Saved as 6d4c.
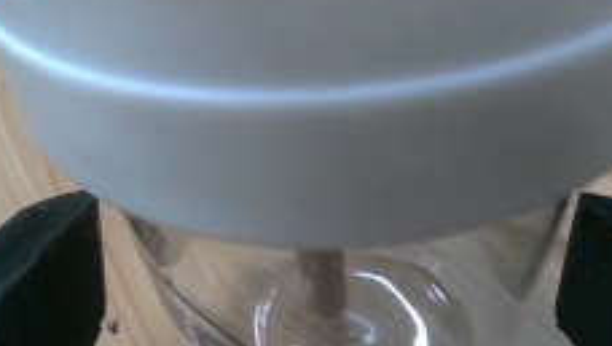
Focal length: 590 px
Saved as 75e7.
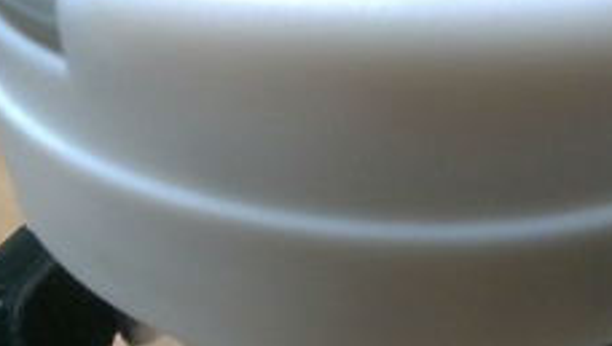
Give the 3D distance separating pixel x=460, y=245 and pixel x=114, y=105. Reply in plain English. The 3D distance between pixel x=460, y=245 and pixel x=114, y=105 comes to 2.8 centimetres.
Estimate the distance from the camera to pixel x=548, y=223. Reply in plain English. The distance between the lens and pixel x=548, y=223 is 4.5 centimetres.
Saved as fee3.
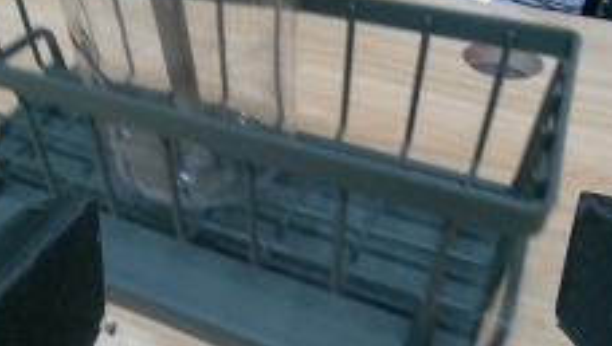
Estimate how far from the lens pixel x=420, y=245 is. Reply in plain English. The range from the camera to pixel x=420, y=245 is 21.4 centimetres.
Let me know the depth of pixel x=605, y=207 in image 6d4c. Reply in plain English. Pixel x=605, y=207 in image 6d4c is at a depth of 8.4 centimetres.
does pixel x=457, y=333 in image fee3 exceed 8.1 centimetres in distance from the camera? Yes.
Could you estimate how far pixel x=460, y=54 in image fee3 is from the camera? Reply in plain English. Pixel x=460, y=54 in image fee3 lies at roughly 38.8 centimetres from the camera.
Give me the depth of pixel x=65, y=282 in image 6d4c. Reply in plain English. Pixel x=65, y=282 in image 6d4c sits 7.6 centimetres from the camera.
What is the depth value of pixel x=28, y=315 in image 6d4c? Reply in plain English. Along the camera's viewing axis, pixel x=28, y=315 in image 6d4c is 6.7 centimetres out.
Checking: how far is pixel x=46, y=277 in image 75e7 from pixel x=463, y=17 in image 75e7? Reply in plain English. The vector from pixel x=46, y=277 in image 75e7 to pixel x=463, y=17 in image 75e7 has a length of 5.8 centimetres.
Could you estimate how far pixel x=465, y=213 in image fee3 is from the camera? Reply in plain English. The camera depth at pixel x=465, y=213 in image fee3 is 13.6 centimetres.
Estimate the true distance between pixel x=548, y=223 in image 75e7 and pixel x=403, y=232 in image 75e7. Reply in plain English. A straight line from pixel x=548, y=223 in image 75e7 to pixel x=403, y=232 in image 75e7 would be 1.1 centimetres long.
